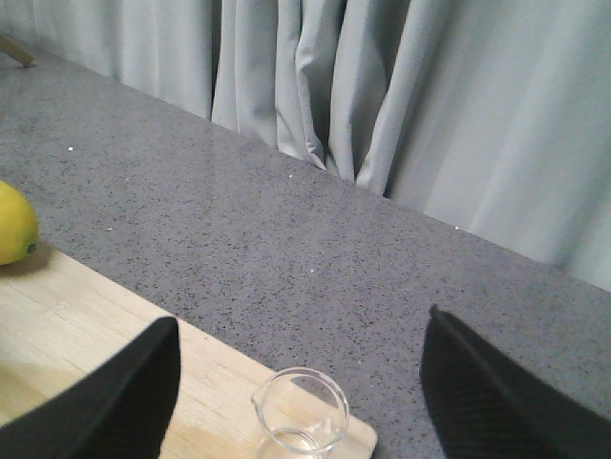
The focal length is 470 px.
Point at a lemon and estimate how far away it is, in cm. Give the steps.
Pixel: (17, 217)
Opposite edges: (19, 191), (19, 259)
Size in the image = 259 - 191 = 68 px
True size ≈ 5.3 cm
Depth = focal length × true size / size in the image = 470 × 5.3 / 68 = 36.6 cm
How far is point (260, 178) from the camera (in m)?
0.586
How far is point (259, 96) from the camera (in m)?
0.636
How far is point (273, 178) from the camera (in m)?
0.591
